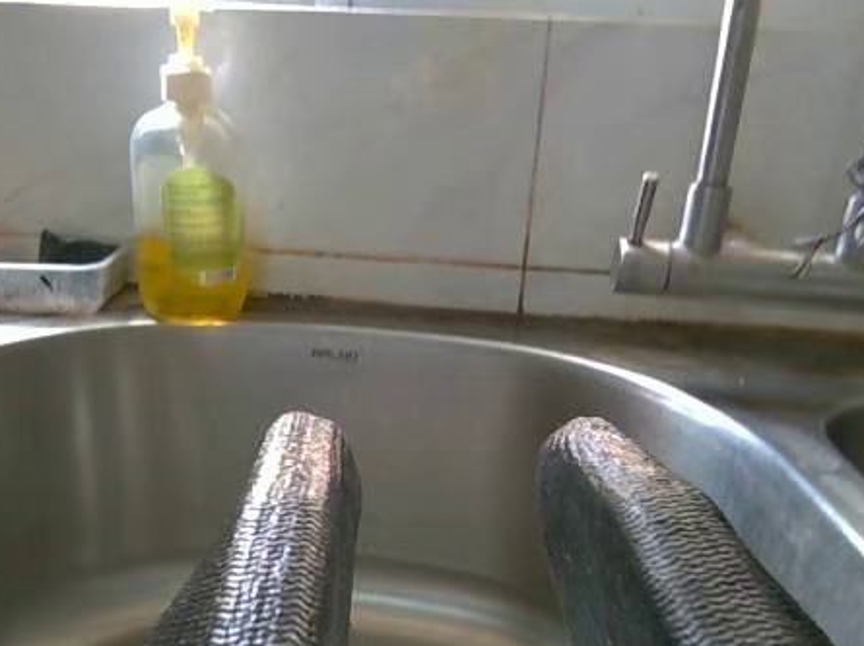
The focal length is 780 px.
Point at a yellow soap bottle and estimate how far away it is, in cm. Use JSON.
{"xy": [189, 212], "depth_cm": 47.7}
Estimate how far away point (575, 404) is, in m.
0.466
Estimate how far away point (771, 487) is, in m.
0.348
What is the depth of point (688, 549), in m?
0.069
